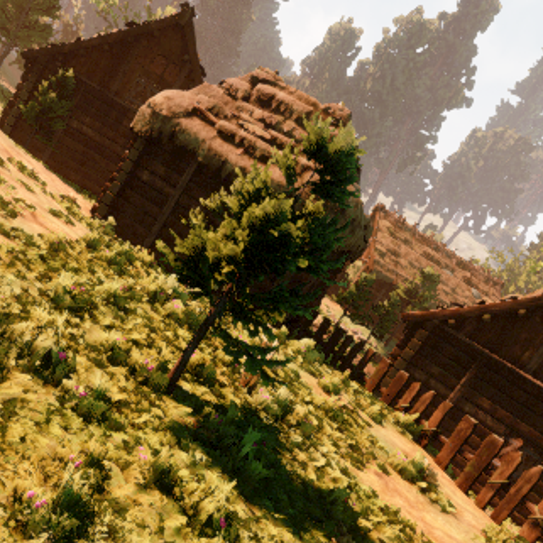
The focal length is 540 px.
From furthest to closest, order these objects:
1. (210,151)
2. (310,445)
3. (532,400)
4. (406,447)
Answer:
(532,400) → (210,151) → (406,447) → (310,445)

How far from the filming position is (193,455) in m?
5.24

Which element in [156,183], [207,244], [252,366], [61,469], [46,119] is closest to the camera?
[61,469]

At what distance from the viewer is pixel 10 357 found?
475cm

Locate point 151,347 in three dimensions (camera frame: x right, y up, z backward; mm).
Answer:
(-1695, -1060, -7322)

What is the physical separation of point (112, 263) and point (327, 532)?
6402mm

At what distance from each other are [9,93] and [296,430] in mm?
33327

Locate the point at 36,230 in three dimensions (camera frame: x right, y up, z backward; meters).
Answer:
(-4.24, 0.73, -9.15)

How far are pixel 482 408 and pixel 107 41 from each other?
17.9 m

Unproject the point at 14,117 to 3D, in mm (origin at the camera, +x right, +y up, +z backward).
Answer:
(-9983, 5981, -19618)

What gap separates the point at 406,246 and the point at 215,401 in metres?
38.5

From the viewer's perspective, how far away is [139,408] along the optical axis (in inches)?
213

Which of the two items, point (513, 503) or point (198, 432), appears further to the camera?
point (513, 503)

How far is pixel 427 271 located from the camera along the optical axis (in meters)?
39.3

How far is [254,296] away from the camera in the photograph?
6.13 m

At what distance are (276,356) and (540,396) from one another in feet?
31.7

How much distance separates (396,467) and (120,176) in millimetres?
10815

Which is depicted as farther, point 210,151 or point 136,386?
point 210,151

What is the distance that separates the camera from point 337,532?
5.68 m

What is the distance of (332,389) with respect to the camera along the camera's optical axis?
35.8 feet

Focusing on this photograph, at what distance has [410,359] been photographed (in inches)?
700

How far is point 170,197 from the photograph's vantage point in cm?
1533

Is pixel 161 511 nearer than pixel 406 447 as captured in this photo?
Yes
